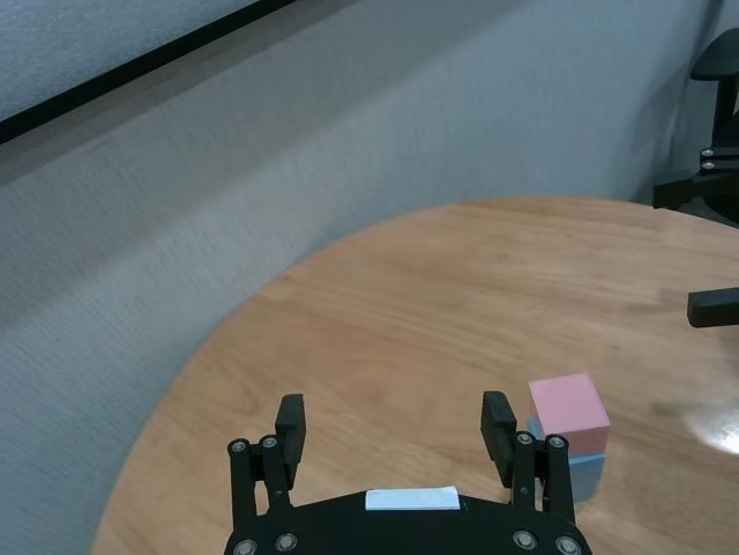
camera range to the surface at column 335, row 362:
15.6 inches
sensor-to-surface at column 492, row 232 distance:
18.2 inches
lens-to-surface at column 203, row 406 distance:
15.8 inches
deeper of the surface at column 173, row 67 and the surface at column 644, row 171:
the surface at column 644, row 171
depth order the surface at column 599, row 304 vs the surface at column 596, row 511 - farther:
the surface at column 599, row 304
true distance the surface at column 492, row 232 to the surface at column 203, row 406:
12.7 inches
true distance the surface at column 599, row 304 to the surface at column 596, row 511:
6.5 inches
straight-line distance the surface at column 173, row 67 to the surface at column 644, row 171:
46.8 inches
